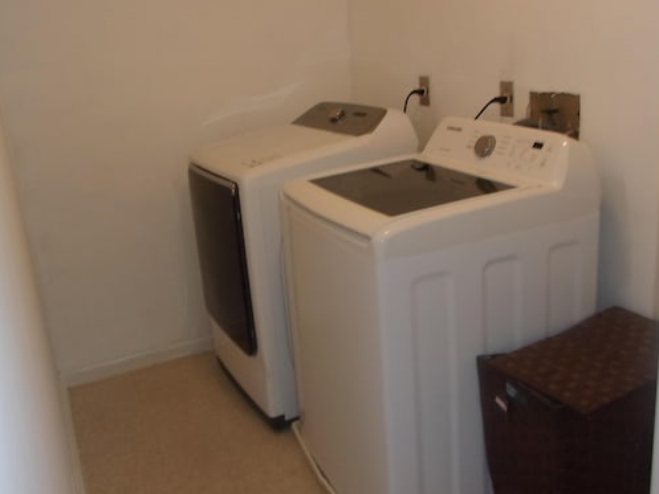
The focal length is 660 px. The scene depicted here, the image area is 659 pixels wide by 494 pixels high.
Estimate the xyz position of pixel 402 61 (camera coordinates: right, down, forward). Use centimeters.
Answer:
(28, -70, 245)

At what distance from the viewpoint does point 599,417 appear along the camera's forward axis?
1316 mm

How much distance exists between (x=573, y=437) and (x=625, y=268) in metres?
0.57

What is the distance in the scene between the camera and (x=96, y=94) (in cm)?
243

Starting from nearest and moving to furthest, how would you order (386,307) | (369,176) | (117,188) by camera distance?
(386,307), (369,176), (117,188)

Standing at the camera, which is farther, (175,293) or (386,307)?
(175,293)

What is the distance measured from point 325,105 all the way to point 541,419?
153 cm

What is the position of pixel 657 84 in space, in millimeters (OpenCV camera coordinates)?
(758, -378, 1509)

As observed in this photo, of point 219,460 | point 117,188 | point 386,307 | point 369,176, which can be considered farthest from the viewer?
point 117,188

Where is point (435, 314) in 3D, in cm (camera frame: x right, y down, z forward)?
(24, 15, 148)

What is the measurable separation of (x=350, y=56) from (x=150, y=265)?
47.9 inches

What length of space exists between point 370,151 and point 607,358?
96 centimetres

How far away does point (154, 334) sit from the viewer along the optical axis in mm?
2781

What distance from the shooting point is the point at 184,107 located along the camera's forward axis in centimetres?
256

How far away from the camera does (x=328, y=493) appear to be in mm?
1965

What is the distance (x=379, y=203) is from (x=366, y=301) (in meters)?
0.25

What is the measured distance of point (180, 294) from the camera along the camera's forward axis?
2.77m

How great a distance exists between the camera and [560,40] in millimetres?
1738

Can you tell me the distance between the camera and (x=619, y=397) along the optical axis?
1.33 meters

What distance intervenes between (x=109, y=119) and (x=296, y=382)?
3.99 feet

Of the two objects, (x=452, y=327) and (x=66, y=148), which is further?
(x=66, y=148)

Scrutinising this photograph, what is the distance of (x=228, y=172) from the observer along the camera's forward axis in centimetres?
205

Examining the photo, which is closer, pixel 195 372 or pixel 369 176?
pixel 369 176
